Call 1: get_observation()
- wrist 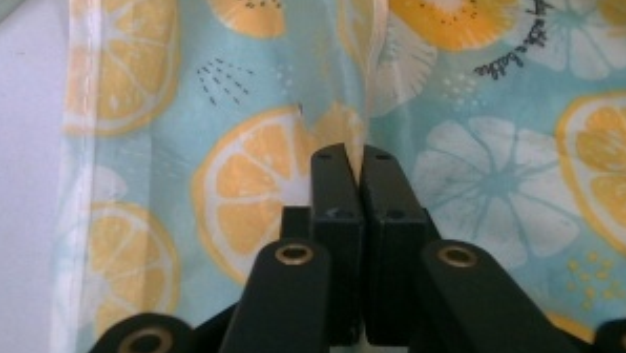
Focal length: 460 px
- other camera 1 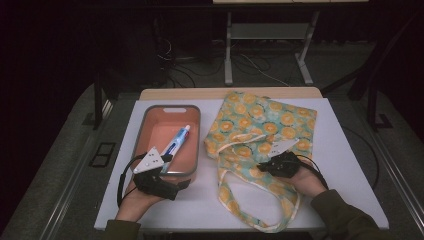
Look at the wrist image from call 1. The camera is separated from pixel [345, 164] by 9.0 cm.
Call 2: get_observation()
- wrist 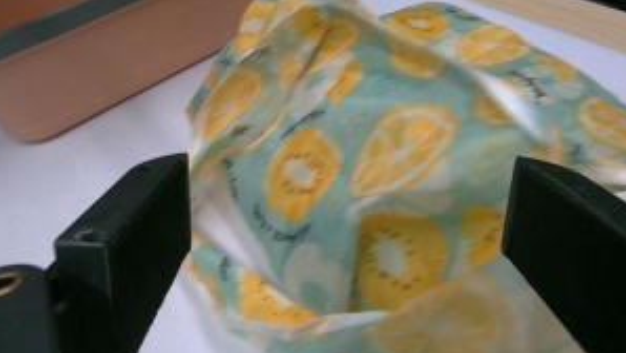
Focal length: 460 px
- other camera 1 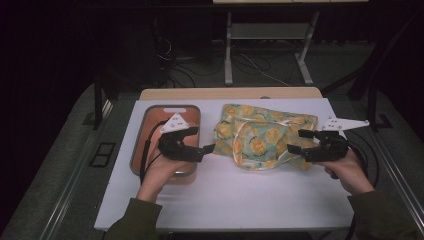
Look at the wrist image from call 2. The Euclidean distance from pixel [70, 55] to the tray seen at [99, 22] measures 3.1 cm.
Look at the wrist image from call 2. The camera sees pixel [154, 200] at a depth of 7.7 cm.
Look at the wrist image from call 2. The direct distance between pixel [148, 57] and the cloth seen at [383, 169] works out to 24.1 cm.
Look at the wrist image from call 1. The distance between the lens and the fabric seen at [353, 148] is 9.5 cm.
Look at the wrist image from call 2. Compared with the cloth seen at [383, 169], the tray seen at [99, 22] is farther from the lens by 11.5 cm.
